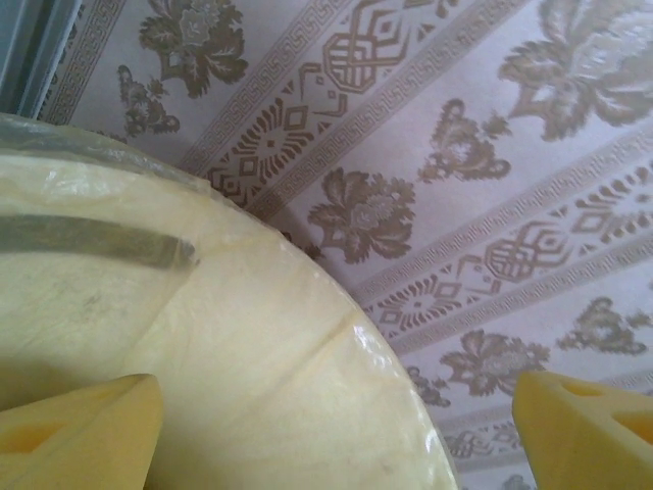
Could you estimate how far point (x=251, y=443) is from the camera? Reply in plain English.
The camera sees point (x=251, y=443) at a depth of 24.4 centimeters.
Depth-wise, point (x=114, y=444) or point (x=229, y=46): which comes first? Reply in plain English.
Checking point (x=114, y=444) against point (x=229, y=46), the one with less depth is point (x=114, y=444).
Please give distance of point (x=230, y=224) from point (x=229, y=46). Reply in plain English.
Measured point to point, point (x=230, y=224) and point (x=229, y=46) are 11.3 centimeters apart.
